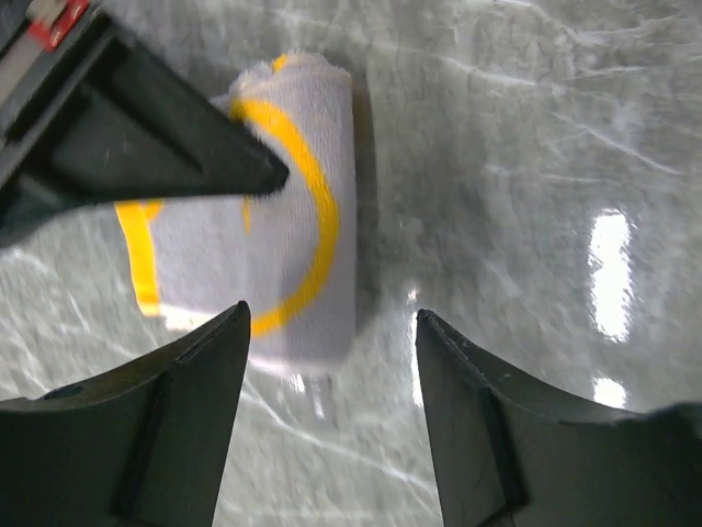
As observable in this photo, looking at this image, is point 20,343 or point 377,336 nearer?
point 377,336

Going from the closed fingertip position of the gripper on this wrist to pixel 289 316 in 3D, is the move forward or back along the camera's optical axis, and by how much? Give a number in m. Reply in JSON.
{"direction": "forward", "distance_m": 0.029}

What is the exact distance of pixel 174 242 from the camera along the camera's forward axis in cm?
22.9

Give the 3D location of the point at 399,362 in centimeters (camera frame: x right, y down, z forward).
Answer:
(2.5, 4.8, 21.5)

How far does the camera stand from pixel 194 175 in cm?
16.8

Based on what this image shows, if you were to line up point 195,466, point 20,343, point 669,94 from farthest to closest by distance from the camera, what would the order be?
point 20,343 → point 669,94 → point 195,466

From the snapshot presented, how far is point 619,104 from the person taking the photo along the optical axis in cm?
16.7

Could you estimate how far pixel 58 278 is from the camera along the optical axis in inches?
11.20

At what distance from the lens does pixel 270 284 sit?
18.2 centimetres

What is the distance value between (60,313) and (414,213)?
25.0 centimetres

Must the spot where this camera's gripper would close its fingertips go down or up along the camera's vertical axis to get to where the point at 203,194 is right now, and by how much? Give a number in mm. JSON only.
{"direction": "up", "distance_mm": 46}

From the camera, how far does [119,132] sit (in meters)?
0.156

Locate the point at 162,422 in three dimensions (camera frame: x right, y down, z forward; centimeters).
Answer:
(-3.6, 3.0, 8.2)

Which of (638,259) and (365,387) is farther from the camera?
(365,387)

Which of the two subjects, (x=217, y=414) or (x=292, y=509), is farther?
(x=292, y=509)

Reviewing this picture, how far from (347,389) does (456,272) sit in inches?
3.36

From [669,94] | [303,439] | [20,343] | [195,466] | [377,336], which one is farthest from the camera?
[20,343]

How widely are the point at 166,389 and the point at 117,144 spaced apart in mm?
112

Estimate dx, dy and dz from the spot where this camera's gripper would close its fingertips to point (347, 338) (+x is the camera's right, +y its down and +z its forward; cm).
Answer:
(0.5, 1.4, 4.0)

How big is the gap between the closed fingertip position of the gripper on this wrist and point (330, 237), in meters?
0.042

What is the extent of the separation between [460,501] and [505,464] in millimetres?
33

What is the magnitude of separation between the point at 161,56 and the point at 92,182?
109 millimetres

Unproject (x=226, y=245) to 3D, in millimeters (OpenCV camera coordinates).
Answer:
(-62, -11, 218)

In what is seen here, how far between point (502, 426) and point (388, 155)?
6.06 inches

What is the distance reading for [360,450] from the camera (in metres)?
0.231

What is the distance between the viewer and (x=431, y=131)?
19.2 centimetres

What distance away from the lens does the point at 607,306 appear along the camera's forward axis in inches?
7.11
